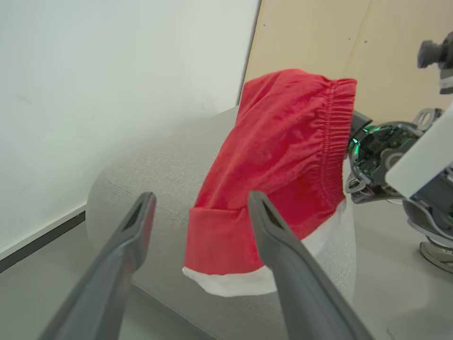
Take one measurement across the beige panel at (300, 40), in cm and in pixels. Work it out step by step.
Physical size ~ 53.9 cm
Edge pixels: (253, 40), (354, 40)
Apparent size = 354 - 253 = 101 px
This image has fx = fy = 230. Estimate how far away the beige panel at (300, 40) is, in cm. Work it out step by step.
Depth = focal length * physical size / apparent size = 230 * 53.9 / 101 = 122.7 cm
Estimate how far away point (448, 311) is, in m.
0.708
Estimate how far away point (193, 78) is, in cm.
108.6
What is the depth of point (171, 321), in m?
0.563
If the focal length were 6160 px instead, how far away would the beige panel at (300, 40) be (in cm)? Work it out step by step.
Depth = focal length * physical size / apparent size = 6160 * 53.9 / 101 = 3287.4 cm
